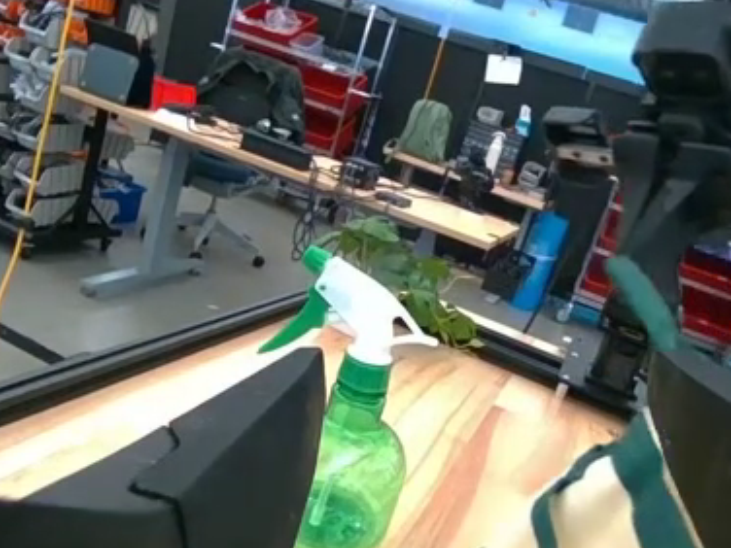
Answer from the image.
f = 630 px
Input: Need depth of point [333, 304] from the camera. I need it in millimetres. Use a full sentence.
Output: The depth of point [333, 304] is 372 mm.
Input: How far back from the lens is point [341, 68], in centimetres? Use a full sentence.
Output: Along the camera's viewing axis, point [341, 68] is 423.9 cm out.
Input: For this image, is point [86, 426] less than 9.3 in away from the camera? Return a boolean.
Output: false
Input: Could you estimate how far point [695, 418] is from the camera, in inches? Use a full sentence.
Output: Looking through the camera, point [695, 418] is about 3.4 in away.
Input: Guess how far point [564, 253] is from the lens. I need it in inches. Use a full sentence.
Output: From the viewpoint of this photo, point [564, 253] is 146.3 in away.
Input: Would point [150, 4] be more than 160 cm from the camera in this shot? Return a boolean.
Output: true
